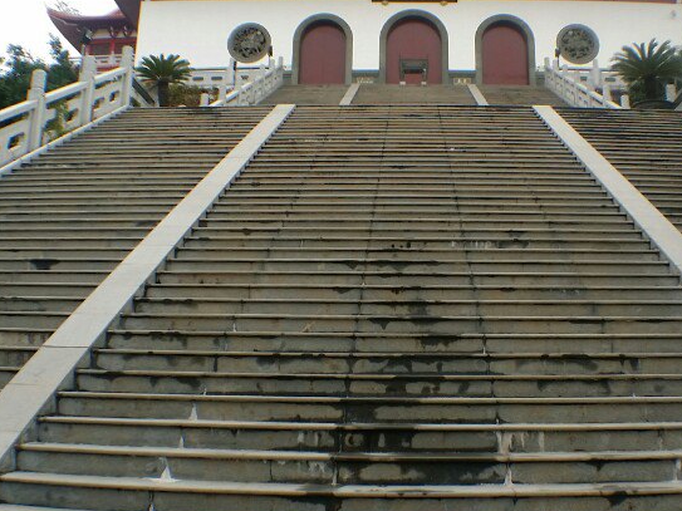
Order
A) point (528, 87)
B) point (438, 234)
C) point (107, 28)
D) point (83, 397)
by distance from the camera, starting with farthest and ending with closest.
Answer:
point (107, 28) > point (528, 87) > point (438, 234) > point (83, 397)

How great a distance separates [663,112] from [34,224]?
1051 cm

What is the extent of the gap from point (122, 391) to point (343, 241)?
264cm

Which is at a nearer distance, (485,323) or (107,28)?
(485,323)

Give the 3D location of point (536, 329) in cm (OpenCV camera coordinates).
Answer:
(160, 60, 478)

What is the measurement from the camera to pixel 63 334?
15.9 feet

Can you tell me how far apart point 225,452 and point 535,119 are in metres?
8.65

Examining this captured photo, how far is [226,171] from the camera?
8.07 meters

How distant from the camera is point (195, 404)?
4184mm

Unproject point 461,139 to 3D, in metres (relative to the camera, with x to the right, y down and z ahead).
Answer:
(1.92, -1.82, 9.32)

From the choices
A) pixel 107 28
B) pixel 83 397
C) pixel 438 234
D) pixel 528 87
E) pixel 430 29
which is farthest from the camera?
pixel 107 28

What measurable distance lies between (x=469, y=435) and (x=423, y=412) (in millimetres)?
341

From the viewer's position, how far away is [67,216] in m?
7.31

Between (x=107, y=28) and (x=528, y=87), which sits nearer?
(x=528, y=87)

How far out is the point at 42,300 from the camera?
557 centimetres

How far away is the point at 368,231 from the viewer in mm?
6406

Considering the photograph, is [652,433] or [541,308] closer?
[652,433]

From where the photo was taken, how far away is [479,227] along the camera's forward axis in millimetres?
6397

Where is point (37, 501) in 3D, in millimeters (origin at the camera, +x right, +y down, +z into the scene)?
(-1767, 1443, 3682)

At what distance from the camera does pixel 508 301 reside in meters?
5.14

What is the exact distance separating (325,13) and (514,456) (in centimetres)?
1867

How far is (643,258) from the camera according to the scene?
5775 mm

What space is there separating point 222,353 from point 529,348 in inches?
92.0
